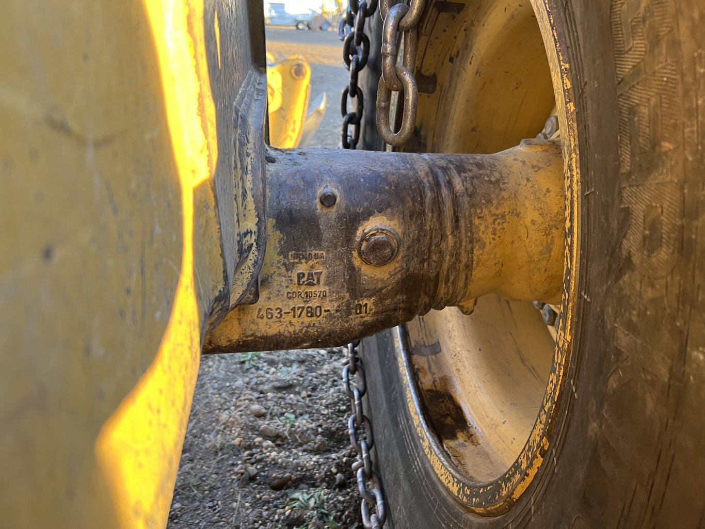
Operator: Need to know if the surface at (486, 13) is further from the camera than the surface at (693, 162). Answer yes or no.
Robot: yes
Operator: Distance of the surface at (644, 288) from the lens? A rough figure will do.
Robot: ~0.92 metres
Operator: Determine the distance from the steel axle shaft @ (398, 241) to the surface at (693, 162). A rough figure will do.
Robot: ~0.40 metres
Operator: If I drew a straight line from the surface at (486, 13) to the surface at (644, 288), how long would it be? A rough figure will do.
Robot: ~0.59 metres
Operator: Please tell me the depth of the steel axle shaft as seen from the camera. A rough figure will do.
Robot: ~1.12 metres
